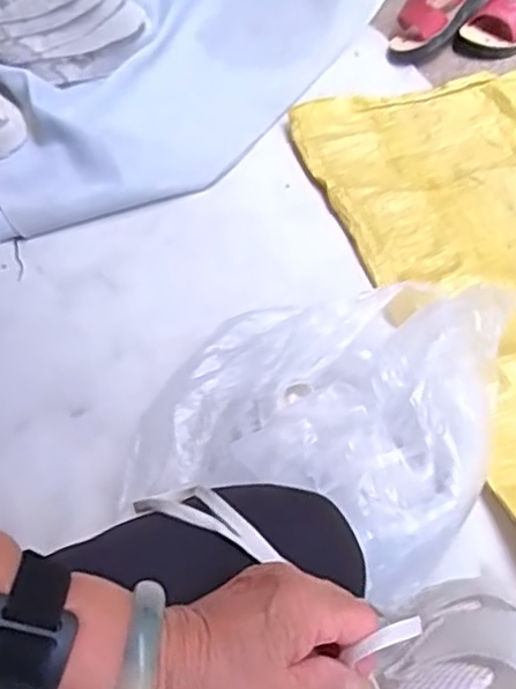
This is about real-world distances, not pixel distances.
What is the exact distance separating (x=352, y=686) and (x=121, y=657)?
0.112 meters

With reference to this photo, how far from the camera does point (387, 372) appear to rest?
65.8cm

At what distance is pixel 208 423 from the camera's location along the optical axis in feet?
2.320

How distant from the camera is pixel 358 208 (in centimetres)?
97.7

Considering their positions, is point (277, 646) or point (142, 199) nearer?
point (277, 646)

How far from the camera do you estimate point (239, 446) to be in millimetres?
638

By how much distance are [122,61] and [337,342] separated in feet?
2.144

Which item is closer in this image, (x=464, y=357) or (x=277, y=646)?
(x=277, y=646)

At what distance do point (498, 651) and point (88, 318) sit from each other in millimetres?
702

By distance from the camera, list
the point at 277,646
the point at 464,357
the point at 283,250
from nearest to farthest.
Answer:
1. the point at 277,646
2. the point at 464,357
3. the point at 283,250

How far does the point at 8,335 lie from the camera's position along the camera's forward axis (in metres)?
0.947

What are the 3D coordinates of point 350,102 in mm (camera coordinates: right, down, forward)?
(131, -343, 1094)

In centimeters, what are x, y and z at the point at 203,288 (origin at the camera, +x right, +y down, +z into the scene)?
(-6.9, -6.9, 95.1)

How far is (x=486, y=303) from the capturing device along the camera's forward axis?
2.390ft

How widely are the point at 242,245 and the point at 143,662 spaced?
0.740m

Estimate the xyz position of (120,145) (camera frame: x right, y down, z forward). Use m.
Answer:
(-0.192, -0.276, 1.061)

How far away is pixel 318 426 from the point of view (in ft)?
2.079

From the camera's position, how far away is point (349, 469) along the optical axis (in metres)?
0.634

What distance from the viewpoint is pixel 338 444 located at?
0.640m

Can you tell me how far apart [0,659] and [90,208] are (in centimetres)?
80.7

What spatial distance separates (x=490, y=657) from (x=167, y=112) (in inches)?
36.69

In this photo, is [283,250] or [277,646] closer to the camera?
[277,646]

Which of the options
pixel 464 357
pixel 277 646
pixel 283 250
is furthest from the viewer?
pixel 283 250
